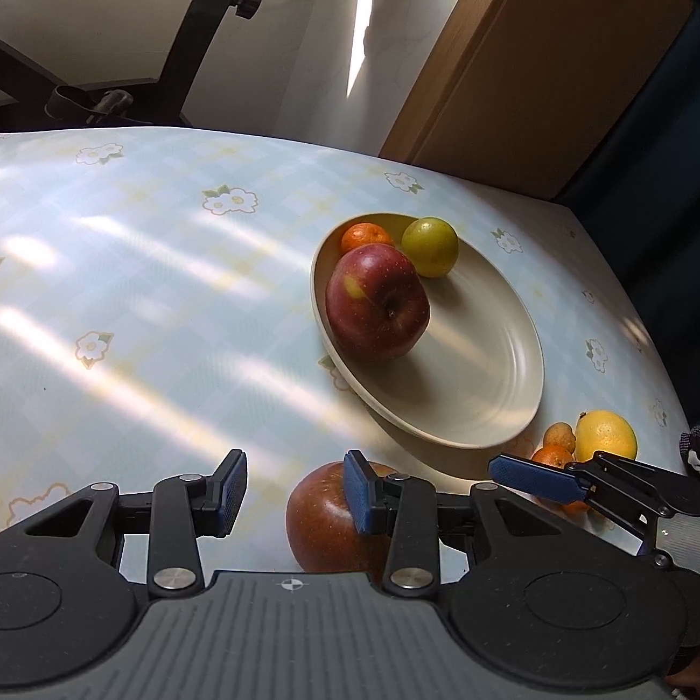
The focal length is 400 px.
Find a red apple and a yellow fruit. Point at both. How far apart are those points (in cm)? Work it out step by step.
Red apple: at (376, 305), depth ~ 20.8 cm
Yellow fruit: at (603, 431), depth ~ 23.9 cm
Difference in the image plane ~ 21.3 cm
Depth difference = 23.9 - 20.8 = 3.1 cm
Straight-line distance = sqrt(difference in the image plane**2 + depth difference**2) = sqrt(21.3**2 + 3.1**2) = 21.5 cm
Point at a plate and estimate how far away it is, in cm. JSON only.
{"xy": [466, 387], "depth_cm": 26.6}
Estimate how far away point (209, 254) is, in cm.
26.4
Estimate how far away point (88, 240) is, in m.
0.243
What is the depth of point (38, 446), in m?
0.175
